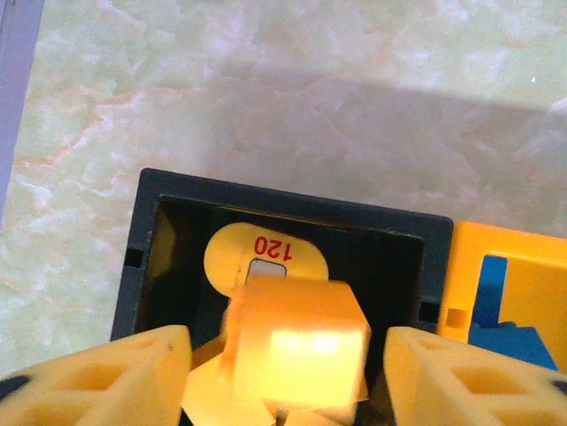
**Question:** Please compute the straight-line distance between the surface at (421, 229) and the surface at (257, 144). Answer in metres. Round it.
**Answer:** Approx. 0.12 m.

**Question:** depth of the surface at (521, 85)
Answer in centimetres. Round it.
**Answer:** Approx. 20 cm.

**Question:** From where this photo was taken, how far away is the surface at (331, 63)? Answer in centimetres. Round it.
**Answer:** Approx. 21 cm.

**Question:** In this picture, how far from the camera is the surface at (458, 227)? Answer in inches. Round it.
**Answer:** Approx. 5 in.

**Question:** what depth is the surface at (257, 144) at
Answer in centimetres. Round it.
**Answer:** Approx. 21 cm.

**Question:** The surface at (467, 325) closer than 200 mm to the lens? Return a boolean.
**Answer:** True

